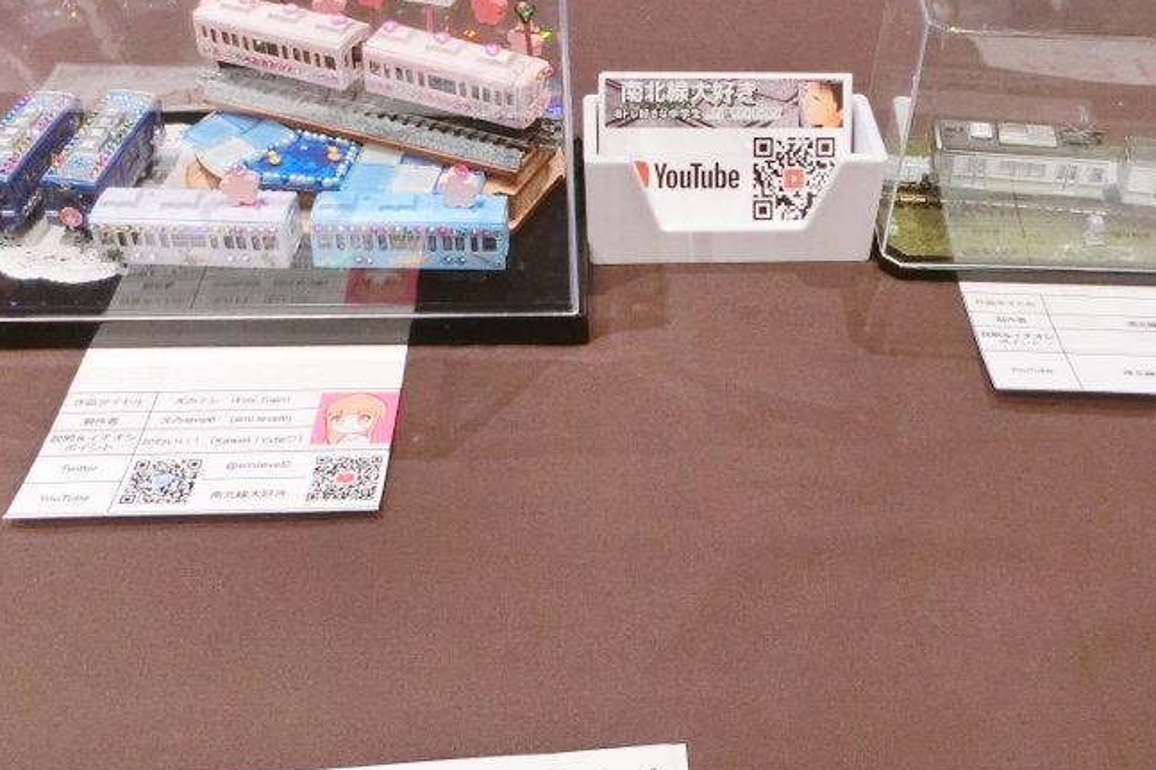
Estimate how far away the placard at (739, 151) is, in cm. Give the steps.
Edges: (596, 148), (850, 150)
Real span ≈ 9.1 cm
Span in pixels = √((850 - 596)² + (150 - 148)²) = 254 px
Focal length ≈ 1320 px
Depth = focal length × real span / span in pixels = 1320 × 9.1 / 254 = 47.3 cm
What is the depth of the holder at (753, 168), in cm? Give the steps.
Edges: (582, 159), (886, 159)
Real span ≈ 10.7 cm
Span in pixels = 886 - 582 = 304 px
Depth = focal length × real span / span in pixels = 1320 × 10.7 / 304 = 46.5 cm
